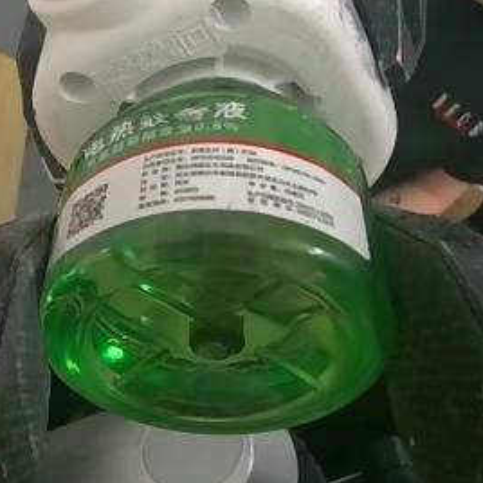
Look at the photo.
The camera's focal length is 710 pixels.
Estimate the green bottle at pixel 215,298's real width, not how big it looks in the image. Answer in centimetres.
3.7
